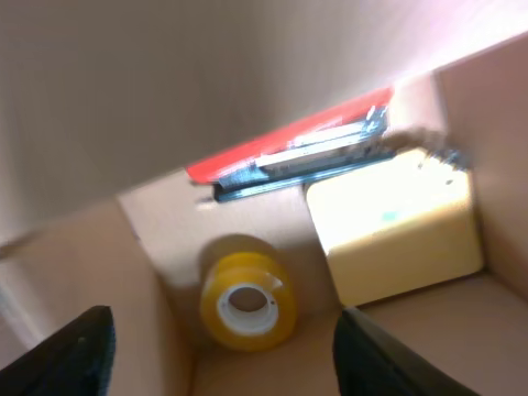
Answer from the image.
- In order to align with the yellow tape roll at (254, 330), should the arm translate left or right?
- Pretty sure it's right.
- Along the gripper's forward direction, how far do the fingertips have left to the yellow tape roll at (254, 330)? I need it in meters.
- 0.087 meters or so.
